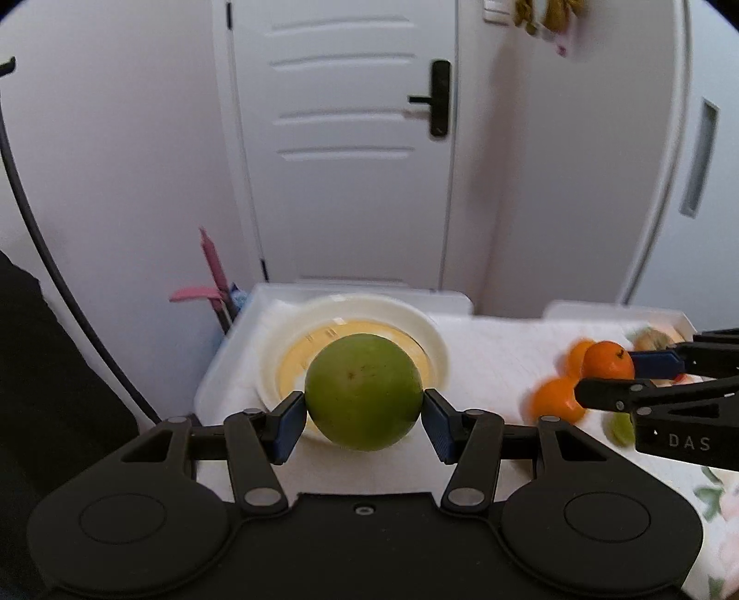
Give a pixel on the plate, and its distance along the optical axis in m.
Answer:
[432,342], 0.374 m

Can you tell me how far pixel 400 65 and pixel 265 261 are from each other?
0.967 metres

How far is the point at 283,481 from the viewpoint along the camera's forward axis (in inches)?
10.74

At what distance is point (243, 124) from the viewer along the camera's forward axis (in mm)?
1055

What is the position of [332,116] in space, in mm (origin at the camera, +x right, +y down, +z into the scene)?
(-111, -701, 1031)

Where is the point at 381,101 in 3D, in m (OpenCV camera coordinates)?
(0.055, -0.731, 0.980)

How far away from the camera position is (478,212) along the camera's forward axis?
1204 mm

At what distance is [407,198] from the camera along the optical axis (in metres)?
1.206

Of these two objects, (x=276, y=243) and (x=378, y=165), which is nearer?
(x=378, y=165)

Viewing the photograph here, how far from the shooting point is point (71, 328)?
527 mm

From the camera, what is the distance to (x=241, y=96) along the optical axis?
98.4 centimetres

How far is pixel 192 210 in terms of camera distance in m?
0.967

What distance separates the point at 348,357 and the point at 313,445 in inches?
7.79

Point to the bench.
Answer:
[489, 351]

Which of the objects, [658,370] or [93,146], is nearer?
[658,370]

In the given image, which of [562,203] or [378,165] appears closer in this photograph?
[562,203]

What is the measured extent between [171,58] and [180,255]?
622mm

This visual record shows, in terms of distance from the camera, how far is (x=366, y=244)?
53.13 inches

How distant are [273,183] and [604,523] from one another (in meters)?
1.351
